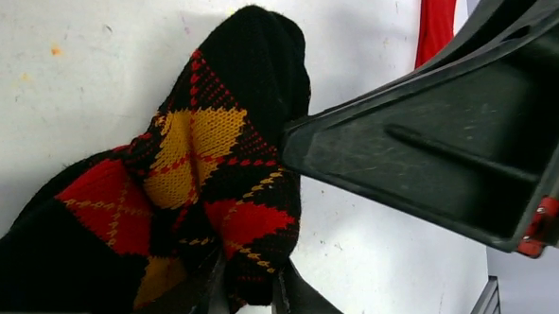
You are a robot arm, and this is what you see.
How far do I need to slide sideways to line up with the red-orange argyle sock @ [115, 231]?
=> left by 4.5 centimeters
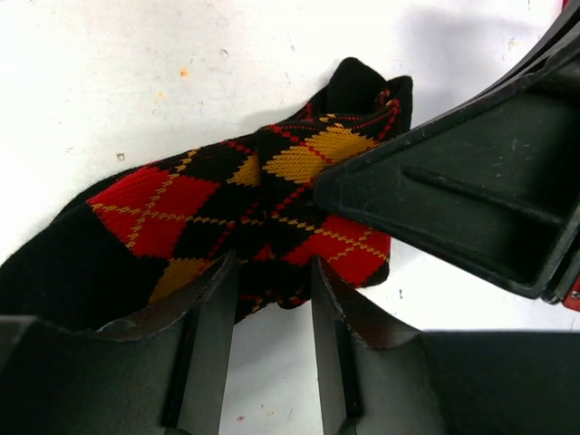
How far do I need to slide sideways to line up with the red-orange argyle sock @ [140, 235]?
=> left by 4.7 centimeters
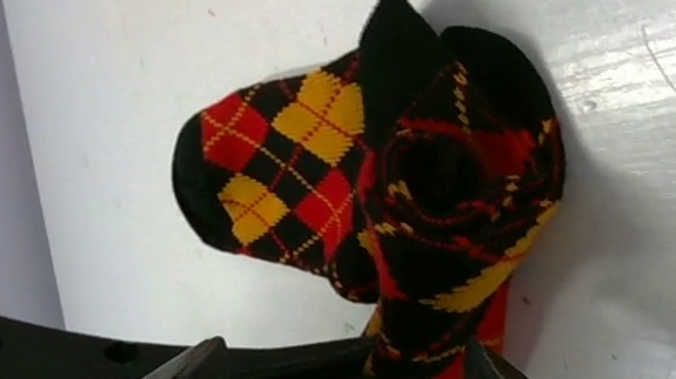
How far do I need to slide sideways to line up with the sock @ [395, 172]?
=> right by 1.2 centimeters
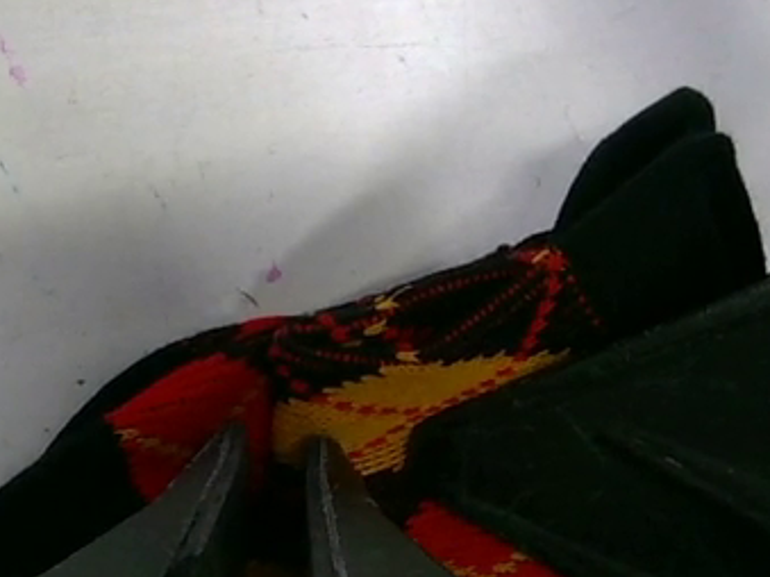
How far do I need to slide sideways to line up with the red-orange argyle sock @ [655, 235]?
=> right by 5.5 centimeters
